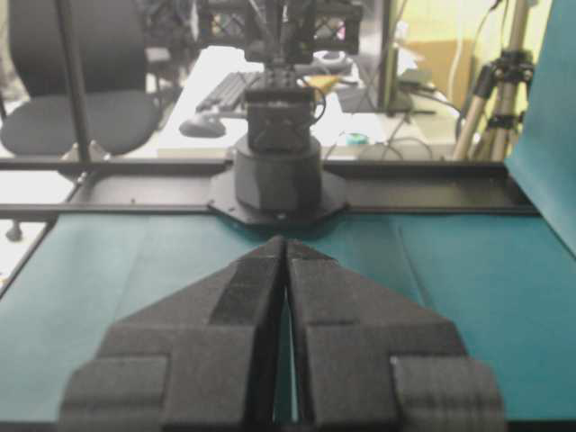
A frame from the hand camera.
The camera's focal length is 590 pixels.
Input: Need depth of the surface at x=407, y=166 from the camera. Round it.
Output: From the viewpoint of this photo, the surface at x=407, y=166 is 82 centimetres away.
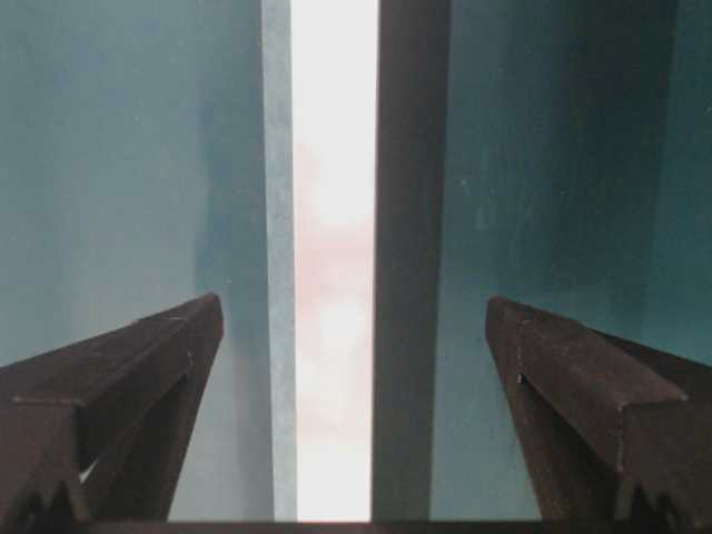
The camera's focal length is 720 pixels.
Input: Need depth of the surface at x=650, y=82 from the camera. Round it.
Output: From the viewpoint of this photo, the surface at x=650, y=82 is 16 centimetres away.
